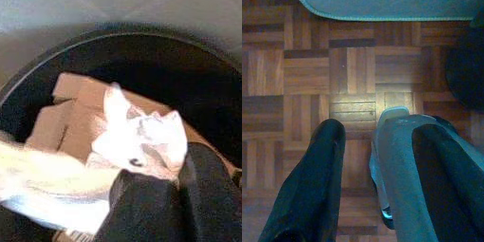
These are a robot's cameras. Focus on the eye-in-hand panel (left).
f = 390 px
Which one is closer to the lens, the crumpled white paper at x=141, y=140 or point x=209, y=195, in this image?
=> Point x=209, y=195 is the nearer one.
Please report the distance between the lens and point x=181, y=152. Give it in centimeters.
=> The camera is 9.2 centimeters from point x=181, y=152.
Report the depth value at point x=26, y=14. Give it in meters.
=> 0.412 meters, roughly.
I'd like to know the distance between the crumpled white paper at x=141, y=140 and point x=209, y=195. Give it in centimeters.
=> Looks like 3.0 centimeters.
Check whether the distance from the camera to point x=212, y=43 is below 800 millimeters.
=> yes
